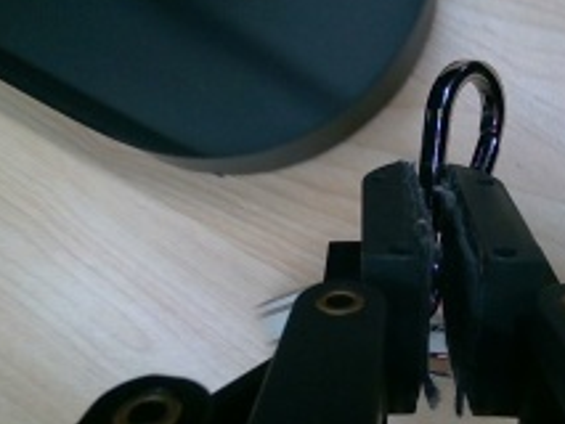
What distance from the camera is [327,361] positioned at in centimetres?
6.3

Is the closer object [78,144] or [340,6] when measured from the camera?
[340,6]

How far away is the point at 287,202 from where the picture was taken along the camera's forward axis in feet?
0.698

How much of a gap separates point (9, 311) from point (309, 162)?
0.128m

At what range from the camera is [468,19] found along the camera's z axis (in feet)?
0.663

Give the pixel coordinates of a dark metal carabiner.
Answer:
(462, 115)

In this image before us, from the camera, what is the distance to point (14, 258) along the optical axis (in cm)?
24.2

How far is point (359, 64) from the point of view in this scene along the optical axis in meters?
0.214

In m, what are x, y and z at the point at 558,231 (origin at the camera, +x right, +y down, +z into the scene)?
(0.094, 0.007, 0.184)

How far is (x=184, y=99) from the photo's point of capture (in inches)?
9.13

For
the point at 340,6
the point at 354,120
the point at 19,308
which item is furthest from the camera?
the point at 19,308

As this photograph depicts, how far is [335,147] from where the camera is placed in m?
0.210

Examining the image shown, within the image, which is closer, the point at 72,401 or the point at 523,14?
the point at 523,14

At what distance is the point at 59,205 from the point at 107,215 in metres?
0.021

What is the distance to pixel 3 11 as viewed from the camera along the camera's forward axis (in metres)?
0.258

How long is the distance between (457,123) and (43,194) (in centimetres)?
16.2

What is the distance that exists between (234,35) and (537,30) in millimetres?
115

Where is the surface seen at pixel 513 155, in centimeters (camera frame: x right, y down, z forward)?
(8.1, -2.0, 19.1)
